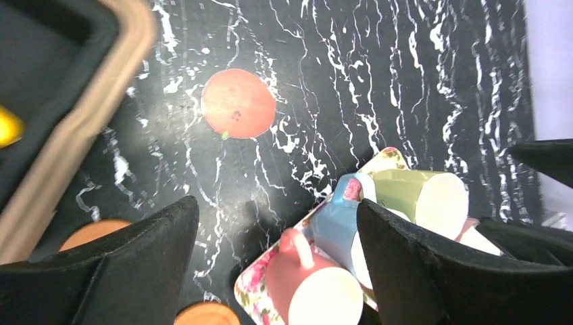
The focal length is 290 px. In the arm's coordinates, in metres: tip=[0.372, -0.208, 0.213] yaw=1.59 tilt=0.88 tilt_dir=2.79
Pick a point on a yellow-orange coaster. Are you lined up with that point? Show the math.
Yellow-orange coaster: pixel (205, 313)
Going straight down, the gripper lands at: (208, 169)
Error right in the image: about -0.008 m
Error up in the image: about -0.167 m
Image right, in the arm's axes = (cos(yaw), sin(yaw)) = (cos(1.59), sin(1.59)) = (-0.019, 1.000)
Image up, in the arm's axes = (-sin(yaw), cos(yaw)) = (-1.000, -0.019)
Move = error right * image right + error up * image up = -0.008 * (-0.019, 1.000) + (-0.167) * (-1.000, -0.019) = (0.167, -0.005) m
New position = tip + move = (0.372, -0.208) + (0.167, -0.005) = (0.539, -0.213) m
Distance to move = sqrt(0.167^2 + (-0.005)^2) = 0.167 m
Lined up (within 0.02 m)? 0.167 >= 0.02, so no
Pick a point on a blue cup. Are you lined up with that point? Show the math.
Blue cup: pixel (333, 221)
Going straight down, the gripper lands at: (208, 169)
Error right in the image: about 0.120 m
Error up in the image: about -0.055 m
Image right, in the arm's axes = (cos(yaw), sin(yaw)) = (cos(1.59), sin(1.59)) = (-0.019, 1.000)
Image up, in the arm's axes = (-sin(yaw), cos(yaw)) = (-1.000, -0.019)
Move = error right * image right + error up * image up = 0.120 * (-0.019, 1.000) + (-0.055) * (-1.000, -0.019) = (0.053, 0.121) m
New position = tip + move = (0.372, -0.208) + (0.053, 0.121) = (0.425, -0.087) m
Distance to move = sqrt(0.053^2 + 0.121^2) = 0.132 m
Lined up (within 0.02 m)? 0.132 >= 0.02, so no
